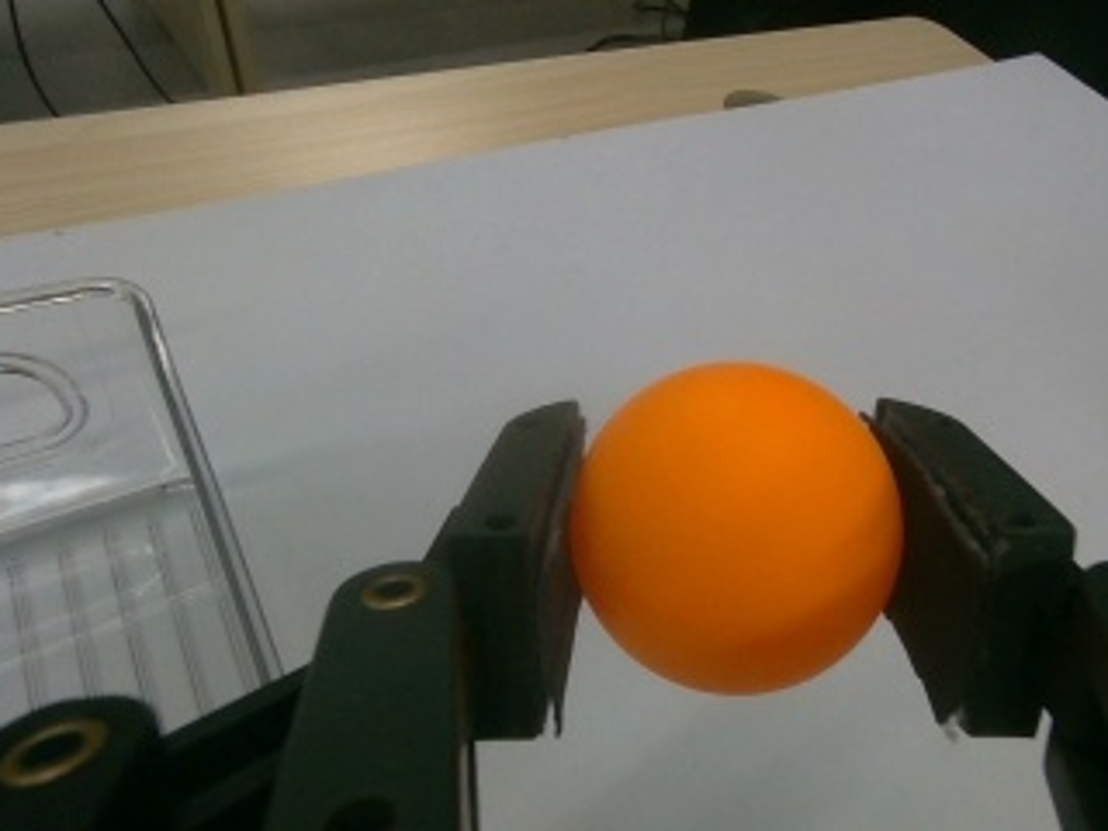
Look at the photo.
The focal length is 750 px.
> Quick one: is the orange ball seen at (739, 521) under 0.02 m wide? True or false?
false
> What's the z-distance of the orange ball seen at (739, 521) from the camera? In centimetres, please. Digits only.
6.8
